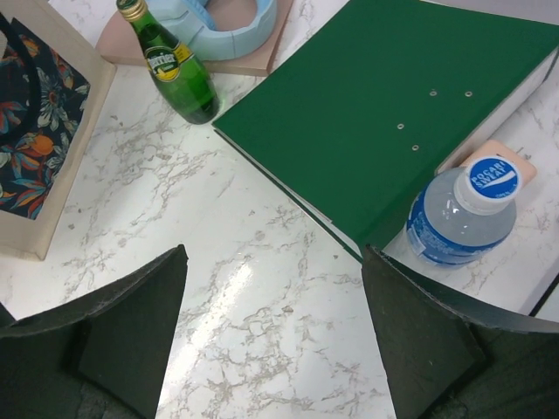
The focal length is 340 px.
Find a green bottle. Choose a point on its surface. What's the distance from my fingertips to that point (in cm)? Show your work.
Where the fingertips would meet: pixel (273, 258), depth ≈ 14.9 cm
Green bottle: pixel (181, 78), depth ≈ 41.4 cm
Forward = object depth − fingertip depth = 41.4 − 14.9 = 26.5 cm
Right of the fingertips ≈ -11.6 cm
Down from the fingertips ≈ -18.2 cm
Straight-line distance = √(forward² + right² + down²) = √(26.5² + (-11.6)² + (-18.2)²) = 34.2 cm
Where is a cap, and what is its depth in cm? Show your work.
Location: (490, 182)
Edge pixels: (468, 165), (507, 204)
Apparent span = √((507 − 468)² + (204 − 165)²) = 55 px
True span ≈ 2.9 cm
Depth = focal length × true span ÷ apparent span = 340 × 2.9 ÷ 55 = 17.9 cm
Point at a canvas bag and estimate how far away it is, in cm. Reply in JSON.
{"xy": [55, 78], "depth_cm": 47.2}
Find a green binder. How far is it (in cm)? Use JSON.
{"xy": [352, 126], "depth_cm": 39.0}
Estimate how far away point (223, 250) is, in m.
0.431
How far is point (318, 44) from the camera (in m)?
0.488
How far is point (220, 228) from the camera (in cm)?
44.1
